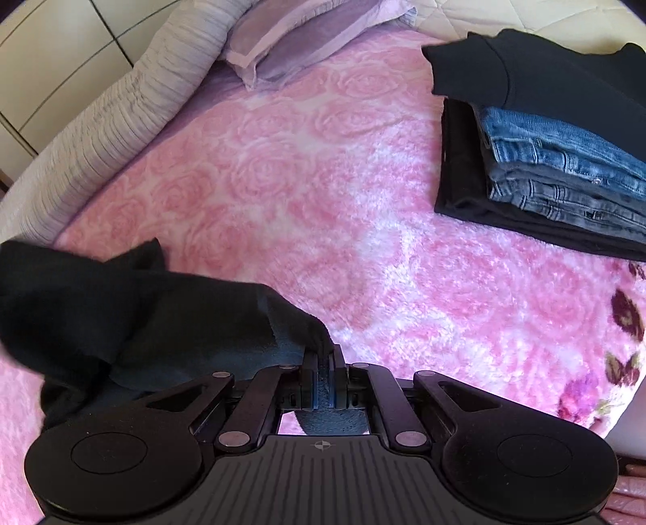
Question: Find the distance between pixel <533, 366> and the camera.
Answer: Close to 209 mm.

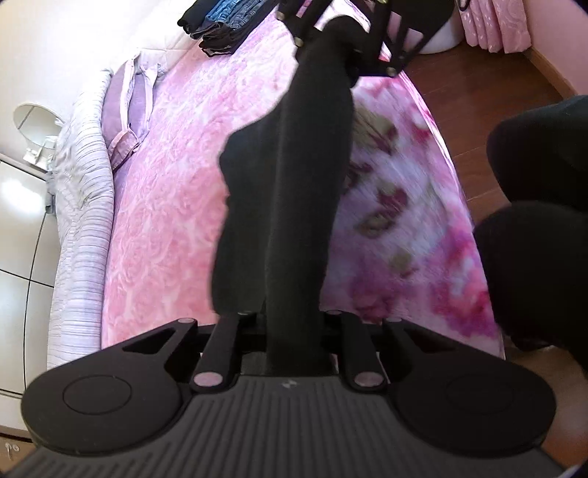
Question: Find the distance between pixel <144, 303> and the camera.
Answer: Close to 483 mm.

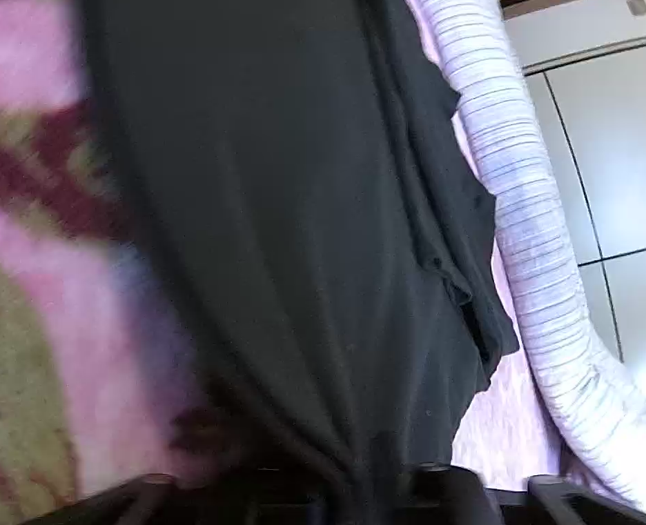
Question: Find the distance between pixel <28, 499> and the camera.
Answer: Close to 84 mm.

